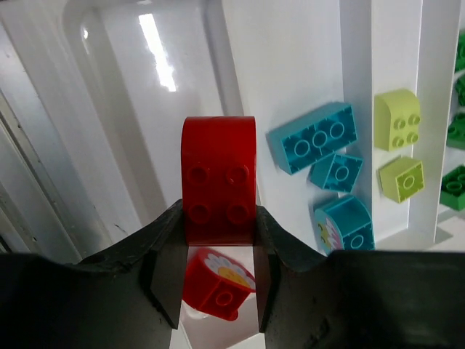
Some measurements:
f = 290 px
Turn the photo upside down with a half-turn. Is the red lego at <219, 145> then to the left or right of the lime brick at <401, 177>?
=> Right.
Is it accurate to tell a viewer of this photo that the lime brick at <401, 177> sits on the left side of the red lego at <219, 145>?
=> No.
